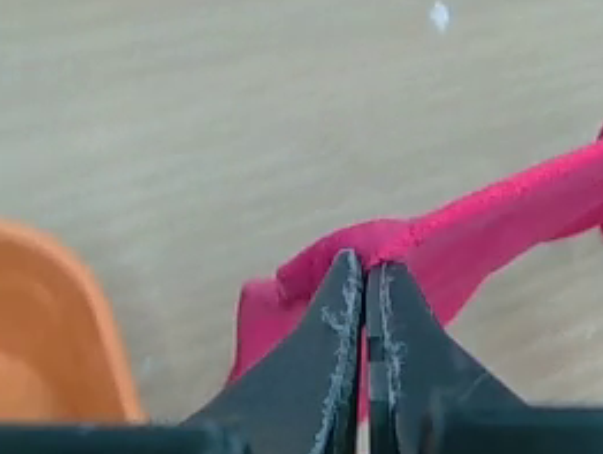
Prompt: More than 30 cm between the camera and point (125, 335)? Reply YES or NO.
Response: YES

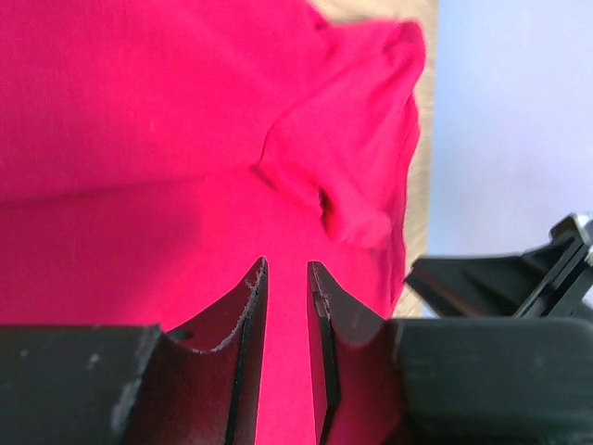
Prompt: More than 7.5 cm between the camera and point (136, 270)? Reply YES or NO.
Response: YES

